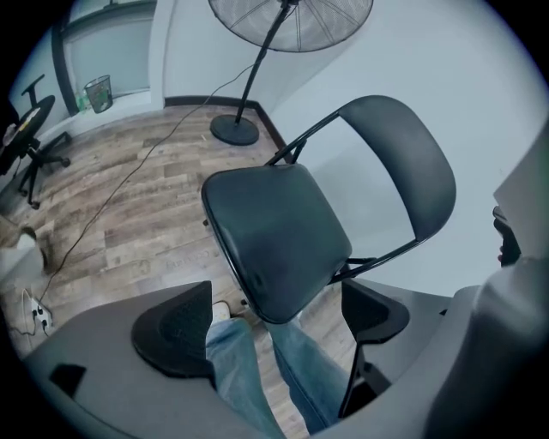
- camera range gap the spot at <354, 248> over the spot at <248, 243> (cm): 49.5
- the spot at <306, 237> distance to camera (cm): 33.7
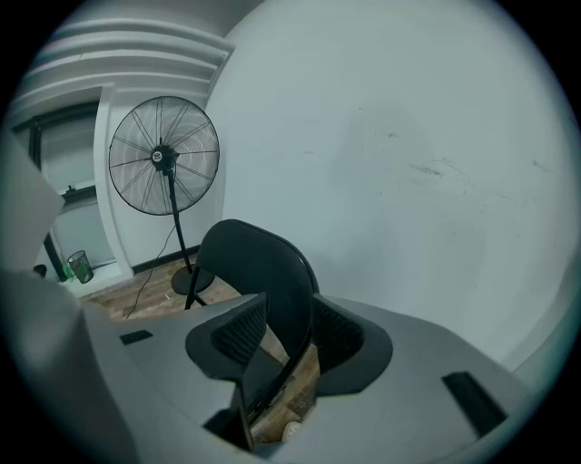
- camera range gap the spot at <330, 285> over the spot at <201, 312> (cm): 46.1
- the spot at <400, 248> distance to camera (cm): 33.7
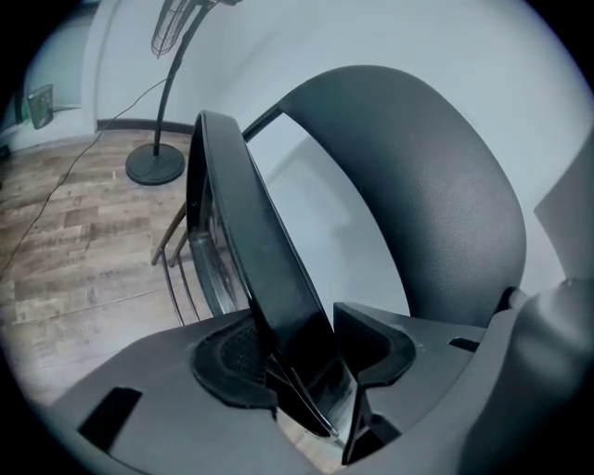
- the spot at <281, 306> distance to camera (cm): 7.7
